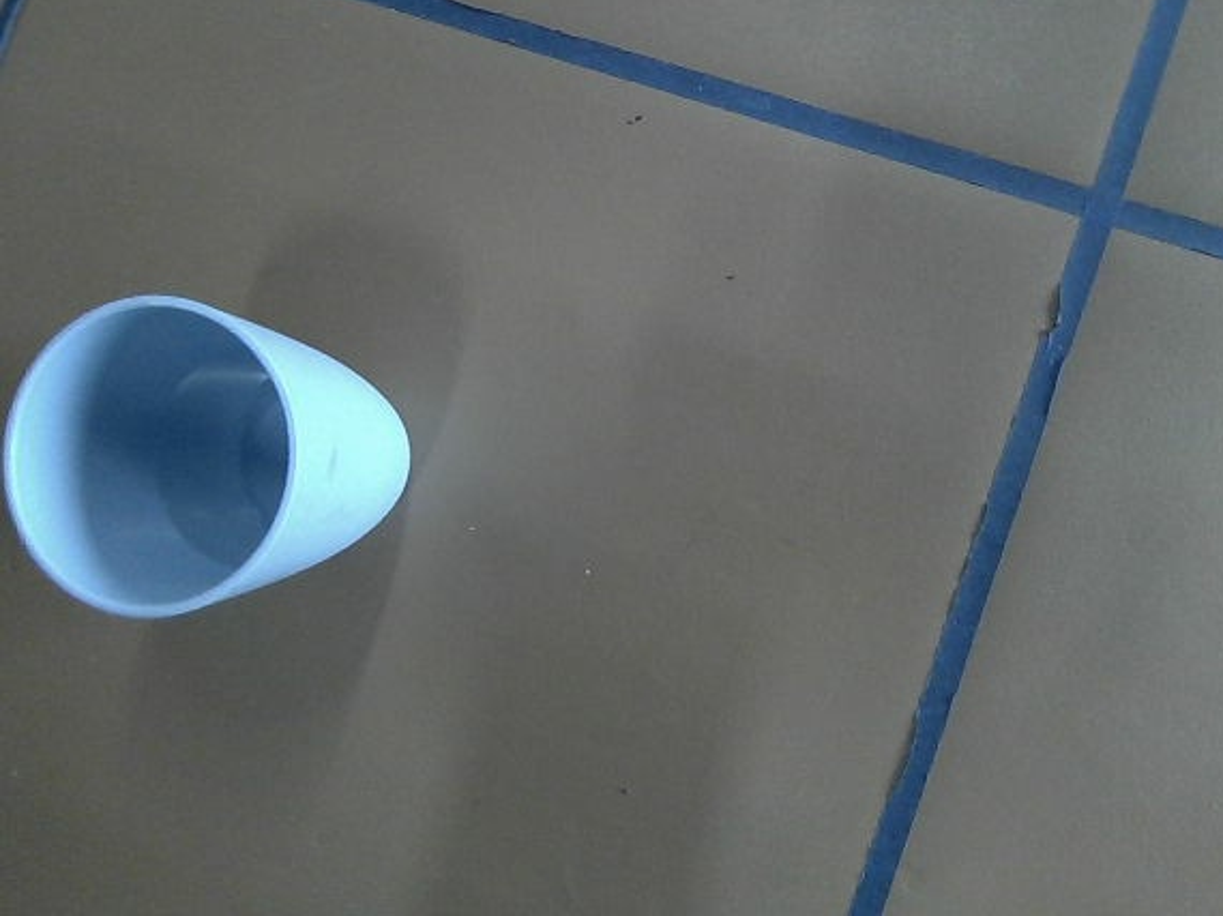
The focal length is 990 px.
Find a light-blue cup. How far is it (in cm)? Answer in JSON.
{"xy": [198, 455], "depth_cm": 31.8}
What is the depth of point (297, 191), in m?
0.354
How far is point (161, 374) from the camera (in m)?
0.291
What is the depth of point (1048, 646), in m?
0.319
